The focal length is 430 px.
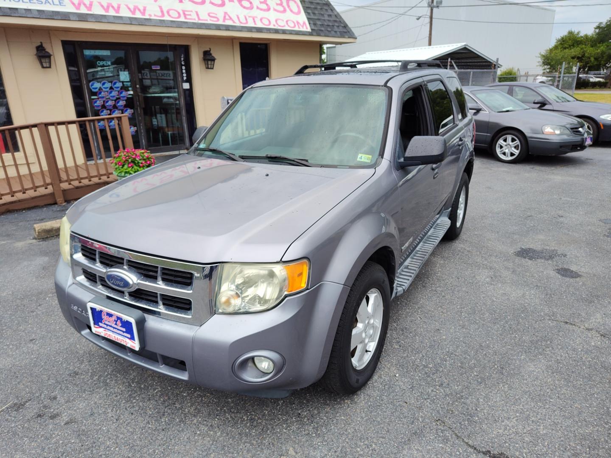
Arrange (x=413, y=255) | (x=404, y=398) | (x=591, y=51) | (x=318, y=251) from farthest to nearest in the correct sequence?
(x=591, y=51)
(x=413, y=255)
(x=404, y=398)
(x=318, y=251)

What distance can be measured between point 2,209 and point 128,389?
4.94 meters

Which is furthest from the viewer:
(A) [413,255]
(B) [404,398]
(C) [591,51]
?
(C) [591,51]

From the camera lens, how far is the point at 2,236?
208 inches

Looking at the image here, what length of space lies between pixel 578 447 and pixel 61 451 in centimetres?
260

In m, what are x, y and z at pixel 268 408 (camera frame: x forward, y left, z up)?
(2.44, 0.21, -1.02)

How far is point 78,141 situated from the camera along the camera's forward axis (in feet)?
29.0

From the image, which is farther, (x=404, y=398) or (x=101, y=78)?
(x=101, y=78)

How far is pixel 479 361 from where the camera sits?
281 cm

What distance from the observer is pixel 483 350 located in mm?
2938

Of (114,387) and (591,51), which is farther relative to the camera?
(591,51)

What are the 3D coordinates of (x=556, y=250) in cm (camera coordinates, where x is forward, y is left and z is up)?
(472, -277, -24)

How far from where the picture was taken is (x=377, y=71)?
352cm

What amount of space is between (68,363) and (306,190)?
2.00 meters

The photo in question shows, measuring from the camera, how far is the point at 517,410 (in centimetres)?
238

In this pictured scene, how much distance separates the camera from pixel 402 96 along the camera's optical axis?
10.3 feet

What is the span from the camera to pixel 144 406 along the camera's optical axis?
96.5 inches

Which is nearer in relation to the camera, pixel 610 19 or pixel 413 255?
pixel 413 255

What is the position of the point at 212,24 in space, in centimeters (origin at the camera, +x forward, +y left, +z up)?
(929, 202, 444)

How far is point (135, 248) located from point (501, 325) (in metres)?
2.67

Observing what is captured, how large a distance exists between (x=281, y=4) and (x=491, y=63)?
1778 centimetres

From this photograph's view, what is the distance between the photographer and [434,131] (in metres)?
3.71

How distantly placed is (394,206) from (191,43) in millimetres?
8734
